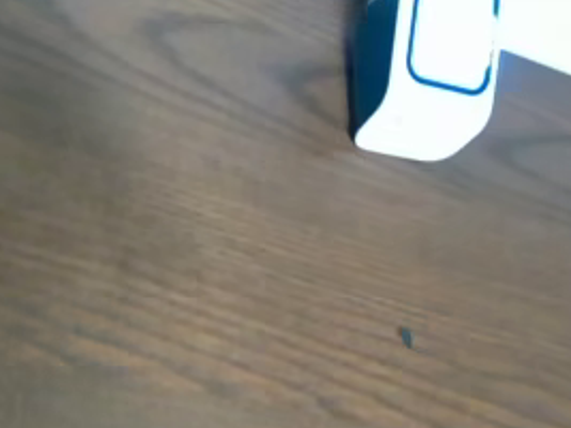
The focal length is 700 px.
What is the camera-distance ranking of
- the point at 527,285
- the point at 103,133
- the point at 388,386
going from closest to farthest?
1. the point at 103,133
2. the point at 388,386
3. the point at 527,285

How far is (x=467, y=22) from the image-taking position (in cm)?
54.1

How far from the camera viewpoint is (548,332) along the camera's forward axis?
1.938 feet

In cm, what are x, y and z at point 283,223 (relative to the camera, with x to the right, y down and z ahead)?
(-0.4, 0.7, 50.3)

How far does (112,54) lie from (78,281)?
0.548 feet

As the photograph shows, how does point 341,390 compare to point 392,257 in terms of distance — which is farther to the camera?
point 392,257

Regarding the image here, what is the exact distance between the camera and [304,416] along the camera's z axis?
18.06 inches

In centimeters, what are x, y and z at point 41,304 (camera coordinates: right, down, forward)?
(-14.5, 5.4, 39.6)

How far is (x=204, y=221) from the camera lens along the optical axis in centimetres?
47.1

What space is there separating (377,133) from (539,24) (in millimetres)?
204

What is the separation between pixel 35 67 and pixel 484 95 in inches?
12.53

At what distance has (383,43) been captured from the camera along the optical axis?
1.748 ft

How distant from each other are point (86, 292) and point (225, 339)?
96 millimetres

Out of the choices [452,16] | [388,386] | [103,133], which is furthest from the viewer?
[452,16]

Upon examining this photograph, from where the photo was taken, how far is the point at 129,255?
1.428 feet

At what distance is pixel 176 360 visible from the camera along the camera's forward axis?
1.401 feet

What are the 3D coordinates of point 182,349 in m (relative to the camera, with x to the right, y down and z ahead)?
(-0.065, 0.086, 0.432)

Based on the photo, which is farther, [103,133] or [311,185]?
[311,185]

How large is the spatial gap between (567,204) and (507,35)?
0.504ft

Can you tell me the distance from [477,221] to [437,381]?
0.464ft

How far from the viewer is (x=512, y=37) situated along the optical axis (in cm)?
66.7

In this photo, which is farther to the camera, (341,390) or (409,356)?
(409,356)

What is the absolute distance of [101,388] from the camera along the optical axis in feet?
1.303
